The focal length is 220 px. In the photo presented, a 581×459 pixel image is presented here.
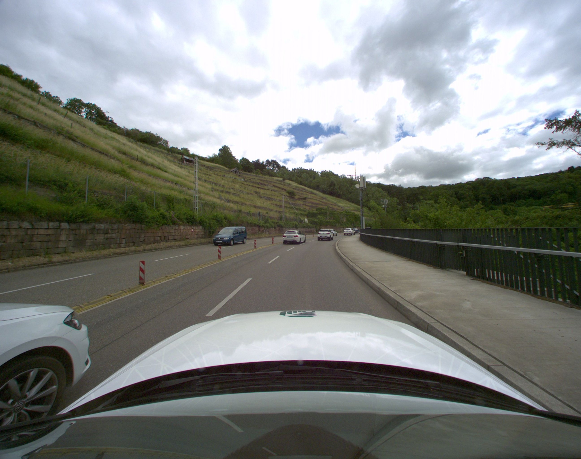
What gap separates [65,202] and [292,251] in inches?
501

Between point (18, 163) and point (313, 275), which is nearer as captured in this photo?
point (313, 275)

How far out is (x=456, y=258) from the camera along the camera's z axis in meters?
6.37

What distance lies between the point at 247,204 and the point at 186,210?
29.0 m

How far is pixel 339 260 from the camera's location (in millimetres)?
10726

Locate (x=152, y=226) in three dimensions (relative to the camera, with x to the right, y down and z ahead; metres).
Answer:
(-10.05, -0.16, 15.43)

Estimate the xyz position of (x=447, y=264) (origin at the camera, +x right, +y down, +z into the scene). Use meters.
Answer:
(4.82, 1.14, 6.85)

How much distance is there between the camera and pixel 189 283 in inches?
250

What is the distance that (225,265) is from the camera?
31.2 feet

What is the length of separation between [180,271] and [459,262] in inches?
366

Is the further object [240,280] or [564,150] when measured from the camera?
[564,150]

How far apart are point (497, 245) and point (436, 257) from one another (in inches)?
97.7

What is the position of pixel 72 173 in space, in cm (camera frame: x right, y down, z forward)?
(-1369, -332, 1339)

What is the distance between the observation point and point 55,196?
11574 millimetres

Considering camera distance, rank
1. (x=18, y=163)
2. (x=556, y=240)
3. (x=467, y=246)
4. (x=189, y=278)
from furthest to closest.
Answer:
(x=18, y=163)
(x=189, y=278)
(x=467, y=246)
(x=556, y=240)

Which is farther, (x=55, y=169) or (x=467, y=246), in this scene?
(x=55, y=169)

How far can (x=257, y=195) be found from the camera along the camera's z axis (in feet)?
226

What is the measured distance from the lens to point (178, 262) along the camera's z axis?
1049 centimetres

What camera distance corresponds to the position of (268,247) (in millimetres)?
18369

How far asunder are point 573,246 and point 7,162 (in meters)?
18.4

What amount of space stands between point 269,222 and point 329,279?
115ft

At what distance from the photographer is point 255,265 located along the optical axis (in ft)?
30.6

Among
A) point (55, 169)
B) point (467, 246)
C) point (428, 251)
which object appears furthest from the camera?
point (55, 169)
